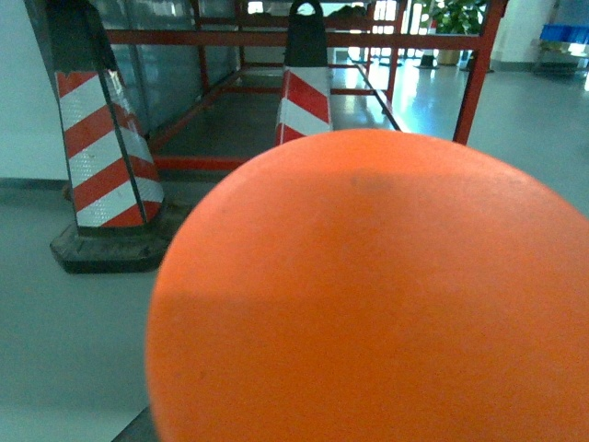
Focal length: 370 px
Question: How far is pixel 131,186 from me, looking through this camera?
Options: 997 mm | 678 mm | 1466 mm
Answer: 997 mm

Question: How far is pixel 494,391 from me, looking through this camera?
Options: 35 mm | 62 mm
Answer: 62 mm

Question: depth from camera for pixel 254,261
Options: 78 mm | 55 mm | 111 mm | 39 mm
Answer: 78 mm

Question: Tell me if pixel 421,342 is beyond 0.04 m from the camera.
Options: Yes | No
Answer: Yes

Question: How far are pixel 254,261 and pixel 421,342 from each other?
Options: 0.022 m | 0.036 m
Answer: 0.036 m

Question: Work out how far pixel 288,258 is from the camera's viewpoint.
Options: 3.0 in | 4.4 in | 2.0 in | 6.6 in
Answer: 3.0 in

